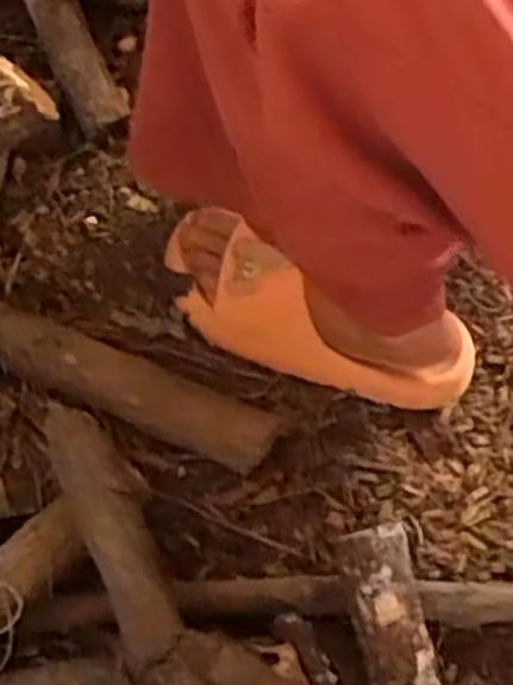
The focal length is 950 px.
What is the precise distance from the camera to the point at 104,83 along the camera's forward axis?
0.835 m

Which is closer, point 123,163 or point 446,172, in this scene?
point 446,172

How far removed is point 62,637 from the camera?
0.711 metres

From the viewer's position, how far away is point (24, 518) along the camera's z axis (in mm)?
704

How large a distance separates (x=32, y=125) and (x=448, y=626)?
0.473 m

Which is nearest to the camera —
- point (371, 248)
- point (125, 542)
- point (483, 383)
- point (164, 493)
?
point (371, 248)

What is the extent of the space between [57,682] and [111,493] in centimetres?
14.4

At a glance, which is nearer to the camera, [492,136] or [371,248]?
[492,136]

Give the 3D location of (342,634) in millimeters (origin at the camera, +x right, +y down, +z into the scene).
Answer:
(63, 214, 722)

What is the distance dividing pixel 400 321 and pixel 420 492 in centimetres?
16.8

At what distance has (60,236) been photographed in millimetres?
813

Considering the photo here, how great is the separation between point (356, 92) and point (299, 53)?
0.028m

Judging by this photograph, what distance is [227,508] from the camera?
0.739 metres

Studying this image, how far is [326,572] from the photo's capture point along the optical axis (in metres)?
0.730

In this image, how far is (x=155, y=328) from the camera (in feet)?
2.531

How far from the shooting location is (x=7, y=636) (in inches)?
26.27

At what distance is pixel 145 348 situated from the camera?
2.486ft

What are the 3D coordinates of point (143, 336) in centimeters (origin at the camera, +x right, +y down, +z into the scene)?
(-9.1, -0.6, 76.6)

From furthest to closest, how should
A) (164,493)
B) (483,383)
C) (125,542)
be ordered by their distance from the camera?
(483,383)
(164,493)
(125,542)

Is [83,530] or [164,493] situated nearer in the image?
[83,530]

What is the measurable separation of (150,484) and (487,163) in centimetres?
43.9

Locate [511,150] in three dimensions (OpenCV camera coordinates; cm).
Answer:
(9.8, -7.4, 36.2)

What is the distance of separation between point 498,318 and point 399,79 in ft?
1.628
